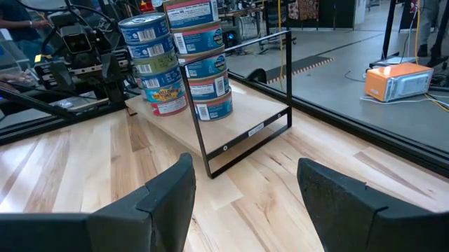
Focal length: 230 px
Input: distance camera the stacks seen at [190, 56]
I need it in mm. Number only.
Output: 369
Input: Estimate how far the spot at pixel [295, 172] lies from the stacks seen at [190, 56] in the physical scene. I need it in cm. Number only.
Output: 24.6
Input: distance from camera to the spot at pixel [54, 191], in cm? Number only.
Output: 38.9
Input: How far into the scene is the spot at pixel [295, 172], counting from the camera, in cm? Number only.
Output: 33.9
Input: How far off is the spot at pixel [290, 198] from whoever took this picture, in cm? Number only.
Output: 29.9
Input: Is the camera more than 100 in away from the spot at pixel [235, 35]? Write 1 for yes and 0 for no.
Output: 1
